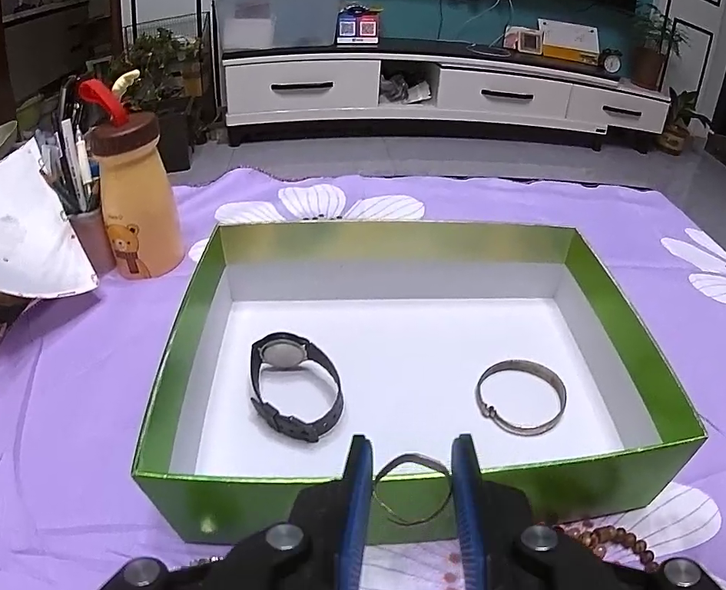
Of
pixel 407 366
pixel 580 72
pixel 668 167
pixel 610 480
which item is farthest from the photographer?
pixel 668 167

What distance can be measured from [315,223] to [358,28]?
5.496ft

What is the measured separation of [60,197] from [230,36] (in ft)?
4.887

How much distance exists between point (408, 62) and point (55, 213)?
1.716 m

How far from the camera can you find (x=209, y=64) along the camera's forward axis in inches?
68.75

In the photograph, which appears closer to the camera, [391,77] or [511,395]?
[511,395]

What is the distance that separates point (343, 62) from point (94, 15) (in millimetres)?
2782

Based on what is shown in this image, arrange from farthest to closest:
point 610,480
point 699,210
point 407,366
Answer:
point 699,210 → point 407,366 → point 610,480

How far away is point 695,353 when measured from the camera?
33.3cm

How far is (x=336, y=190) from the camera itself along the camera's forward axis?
53.8 cm

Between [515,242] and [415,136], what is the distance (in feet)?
5.581

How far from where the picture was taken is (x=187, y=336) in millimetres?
262

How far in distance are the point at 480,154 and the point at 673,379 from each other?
5.736ft

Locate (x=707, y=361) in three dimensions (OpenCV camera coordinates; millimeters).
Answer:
(296, 53, 325)

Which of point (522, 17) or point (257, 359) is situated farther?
point (522, 17)

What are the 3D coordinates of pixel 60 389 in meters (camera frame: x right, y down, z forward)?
(-0.228, 0.065, 0.295)

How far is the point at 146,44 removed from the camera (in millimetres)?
1567

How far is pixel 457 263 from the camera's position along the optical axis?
35.6cm

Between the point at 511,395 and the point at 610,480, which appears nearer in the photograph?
the point at 610,480

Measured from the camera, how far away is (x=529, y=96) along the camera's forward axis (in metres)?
1.796

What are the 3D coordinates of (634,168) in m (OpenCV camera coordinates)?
(1.246, -0.614, 1.884)

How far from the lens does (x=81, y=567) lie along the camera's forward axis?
0.644ft

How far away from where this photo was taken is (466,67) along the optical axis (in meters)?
1.709
